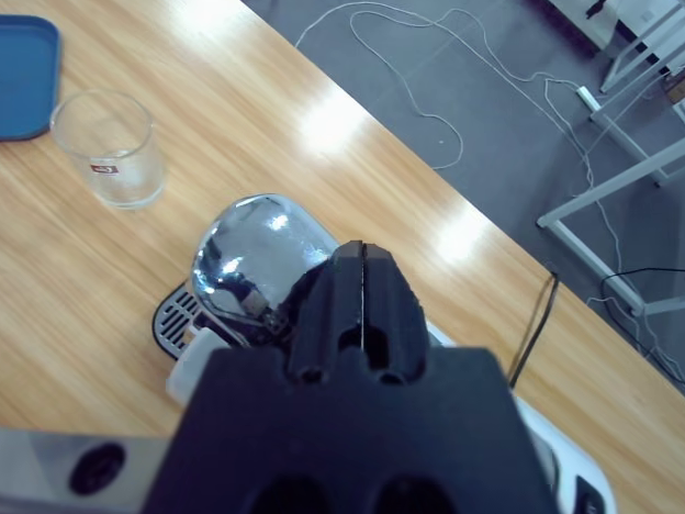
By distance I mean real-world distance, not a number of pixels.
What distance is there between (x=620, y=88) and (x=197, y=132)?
3.41 m

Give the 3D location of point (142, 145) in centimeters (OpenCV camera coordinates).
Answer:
(-16.1, -8.9, 26.9)

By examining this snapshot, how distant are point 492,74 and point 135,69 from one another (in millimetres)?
2218

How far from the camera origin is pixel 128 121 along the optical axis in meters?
0.32

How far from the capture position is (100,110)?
298mm

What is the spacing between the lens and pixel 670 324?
1.71 m

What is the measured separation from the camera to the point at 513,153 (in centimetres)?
181.0

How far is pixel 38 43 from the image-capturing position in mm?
362

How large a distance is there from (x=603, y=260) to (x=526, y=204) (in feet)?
1.81

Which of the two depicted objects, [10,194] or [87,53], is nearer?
[10,194]

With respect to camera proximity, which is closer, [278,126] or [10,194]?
[10,194]

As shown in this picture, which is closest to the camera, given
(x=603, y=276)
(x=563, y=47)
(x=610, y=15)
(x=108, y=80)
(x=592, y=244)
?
(x=108, y=80)

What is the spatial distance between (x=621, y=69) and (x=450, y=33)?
1632 millimetres

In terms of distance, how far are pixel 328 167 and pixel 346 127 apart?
7.8 cm

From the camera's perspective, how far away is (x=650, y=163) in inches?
46.85

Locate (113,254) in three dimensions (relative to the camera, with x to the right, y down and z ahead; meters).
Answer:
(-0.214, -0.002, 0.309)

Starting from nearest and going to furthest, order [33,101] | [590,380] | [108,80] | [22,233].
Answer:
[22,233]
[33,101]
[108,80]
[590,380]

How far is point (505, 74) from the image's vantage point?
6.863 ft

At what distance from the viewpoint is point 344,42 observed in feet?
5.52

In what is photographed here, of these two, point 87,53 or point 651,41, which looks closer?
point 87,53

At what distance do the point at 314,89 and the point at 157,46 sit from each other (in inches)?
7.81

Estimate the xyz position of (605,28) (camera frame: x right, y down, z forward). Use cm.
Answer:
(223.2, -194.9, 270.4)

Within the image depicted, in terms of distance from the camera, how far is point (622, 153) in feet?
7.38
